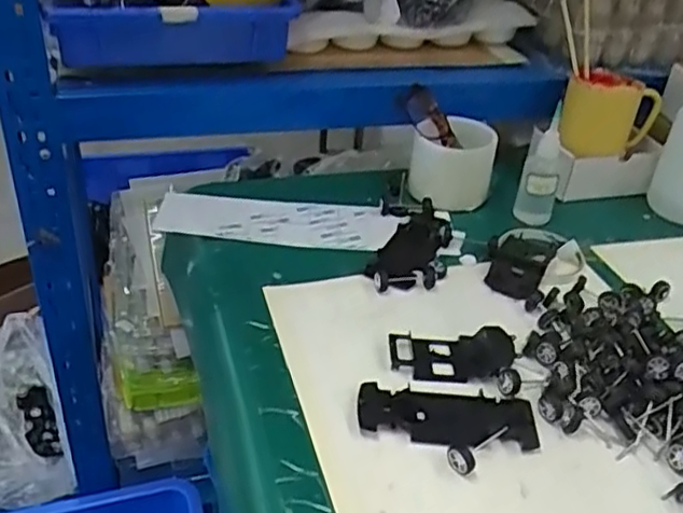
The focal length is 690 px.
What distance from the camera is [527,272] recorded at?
2.078ft

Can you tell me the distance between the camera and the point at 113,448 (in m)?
0.97

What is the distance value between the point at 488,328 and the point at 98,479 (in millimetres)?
703

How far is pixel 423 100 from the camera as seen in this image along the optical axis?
74.8cm

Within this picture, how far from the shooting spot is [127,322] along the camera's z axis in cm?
86.0

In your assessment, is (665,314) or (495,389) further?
(665,314)

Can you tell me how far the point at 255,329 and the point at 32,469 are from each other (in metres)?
0.65

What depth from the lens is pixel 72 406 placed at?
0.88 m

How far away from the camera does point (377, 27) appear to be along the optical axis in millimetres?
813

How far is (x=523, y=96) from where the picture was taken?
808mm

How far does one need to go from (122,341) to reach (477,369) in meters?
0.51

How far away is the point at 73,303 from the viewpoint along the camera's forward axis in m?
0.75

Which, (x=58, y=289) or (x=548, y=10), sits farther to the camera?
(x=548, y=10)

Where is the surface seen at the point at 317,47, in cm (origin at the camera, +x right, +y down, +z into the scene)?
(-2.7, -23.5, 78.1)

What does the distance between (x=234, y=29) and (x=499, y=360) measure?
409 millimetres

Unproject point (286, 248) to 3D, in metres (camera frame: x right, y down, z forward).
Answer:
(-0.053, -0.008, 0.663)

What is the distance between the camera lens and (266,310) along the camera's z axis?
0.57 m

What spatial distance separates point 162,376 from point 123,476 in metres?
0.21

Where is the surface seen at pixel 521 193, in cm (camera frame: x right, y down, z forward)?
(18.9, -6.6, 72.5)

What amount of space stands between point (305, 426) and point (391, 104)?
0.44m

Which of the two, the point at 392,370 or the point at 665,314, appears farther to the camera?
the point at 665,314

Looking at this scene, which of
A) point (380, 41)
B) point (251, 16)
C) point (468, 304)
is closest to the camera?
point (468, 304)

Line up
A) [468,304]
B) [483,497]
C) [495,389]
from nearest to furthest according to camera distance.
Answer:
1. [483,497]
2. [495,389]
3. [468,304]
